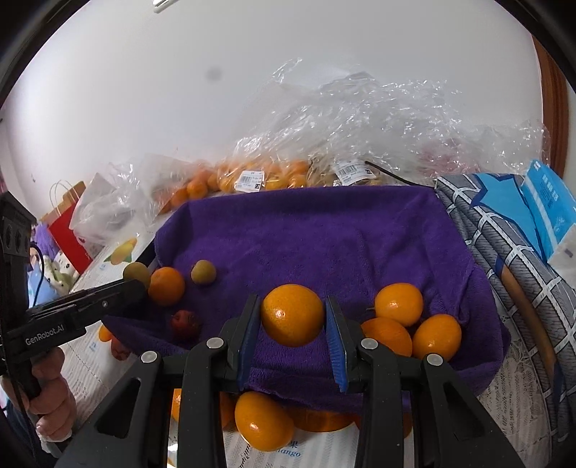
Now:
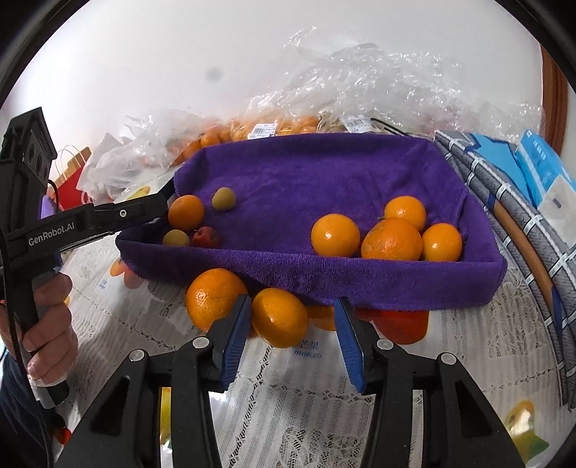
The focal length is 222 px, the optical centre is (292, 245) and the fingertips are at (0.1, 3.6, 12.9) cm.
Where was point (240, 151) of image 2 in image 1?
[224, 208]
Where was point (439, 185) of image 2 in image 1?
[440, 253]
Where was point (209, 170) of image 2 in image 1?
[193, 229]
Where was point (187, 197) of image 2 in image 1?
[167, 270]
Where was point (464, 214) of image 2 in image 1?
[468, 293]
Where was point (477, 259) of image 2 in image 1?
[477, 356]
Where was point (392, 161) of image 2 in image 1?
[388, 218]
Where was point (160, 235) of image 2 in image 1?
[140, 311]
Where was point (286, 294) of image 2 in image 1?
[268, 402]
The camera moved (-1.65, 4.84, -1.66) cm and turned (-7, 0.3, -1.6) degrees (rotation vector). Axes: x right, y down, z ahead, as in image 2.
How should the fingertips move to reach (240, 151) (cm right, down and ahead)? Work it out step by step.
In image 1: (224, 208)
Lens distortion: too large to triangulate
Estimated depth ≈ 29.2 cm
Right of the camera ≈ -7.4 cm
Down from the camera ≈ -13.4 cm
From the fingertips = (right, down, depth) − fingertips = (-7.4, -13.4, 29.2) − (0.1, 3.6, 12.9) = (-7.5, -17.0, 16.3) cm
If I closed now, would that point be between the fingertips? no
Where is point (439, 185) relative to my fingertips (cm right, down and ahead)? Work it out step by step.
In image 1: (440, 253)
Lens distortion: too large to triangulate
Estimated depth ≈ 17.5 cm
Right of the camera ≈ 14.2 cm
Down from the camera ≈ -5.8 cm
From the fingertips = (right, down, depth) − fingertips = (14.2, -5.8, 17.5) − (0.1, 3.6, 12.9) = (14.1, -9.4, 4.6) cm
If I closed now, would that point be between the fingertips? no
